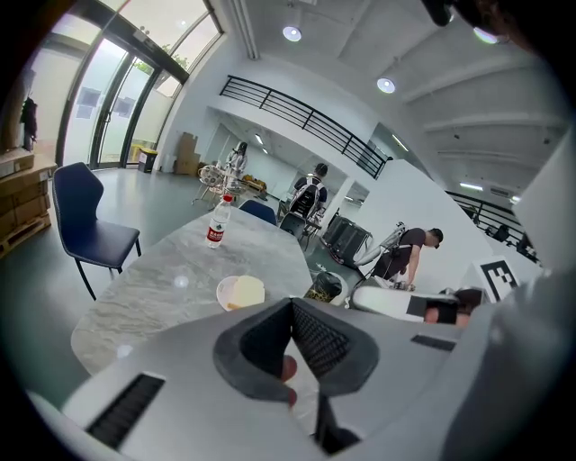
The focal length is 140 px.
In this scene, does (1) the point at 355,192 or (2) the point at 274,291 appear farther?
(1) the point at 355,192

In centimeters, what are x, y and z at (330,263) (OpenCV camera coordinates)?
(99.6, 75.6, 308.0)

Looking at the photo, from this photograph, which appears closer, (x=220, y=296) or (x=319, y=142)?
(x=220, y=296)

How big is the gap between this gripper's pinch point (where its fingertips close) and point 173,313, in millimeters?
339

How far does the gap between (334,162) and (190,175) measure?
4809 mm

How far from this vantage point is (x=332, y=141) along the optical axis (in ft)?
12.424

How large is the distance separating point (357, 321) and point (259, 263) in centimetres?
56.1

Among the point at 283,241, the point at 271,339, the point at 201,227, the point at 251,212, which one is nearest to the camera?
the point at 271,339

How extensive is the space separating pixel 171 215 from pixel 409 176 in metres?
5.394

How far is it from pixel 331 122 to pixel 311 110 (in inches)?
29.36

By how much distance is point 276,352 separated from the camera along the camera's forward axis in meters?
0.080

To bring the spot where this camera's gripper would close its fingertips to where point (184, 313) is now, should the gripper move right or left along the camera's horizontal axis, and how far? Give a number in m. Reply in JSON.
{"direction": "left", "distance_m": 0.262}

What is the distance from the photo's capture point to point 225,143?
464.0cm

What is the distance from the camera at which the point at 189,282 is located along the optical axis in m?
0.331

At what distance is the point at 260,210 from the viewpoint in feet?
3.865

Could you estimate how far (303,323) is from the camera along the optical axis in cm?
8.6

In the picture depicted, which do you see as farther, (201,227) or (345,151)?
(345,151)

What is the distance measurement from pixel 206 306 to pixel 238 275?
17.1cm

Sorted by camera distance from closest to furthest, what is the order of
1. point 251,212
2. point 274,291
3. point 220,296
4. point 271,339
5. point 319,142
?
point 271,339, point 220,296, point 274,291, point 251,212, point 319,142

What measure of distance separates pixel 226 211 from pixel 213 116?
17.474 feet

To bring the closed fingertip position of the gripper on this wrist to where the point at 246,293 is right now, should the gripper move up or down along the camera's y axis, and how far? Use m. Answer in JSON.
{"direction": "down", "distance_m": 0.150}

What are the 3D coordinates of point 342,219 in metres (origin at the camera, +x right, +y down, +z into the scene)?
(1.546, -0.350, 3.731)

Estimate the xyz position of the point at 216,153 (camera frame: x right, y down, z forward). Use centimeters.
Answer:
(-280.7, -304.3, 450.4)

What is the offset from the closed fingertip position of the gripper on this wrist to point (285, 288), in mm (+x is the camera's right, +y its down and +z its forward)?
(-19, 182, 424)

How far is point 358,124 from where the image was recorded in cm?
353.6

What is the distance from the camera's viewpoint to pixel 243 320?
0.229ft

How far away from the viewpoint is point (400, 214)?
275.1cm
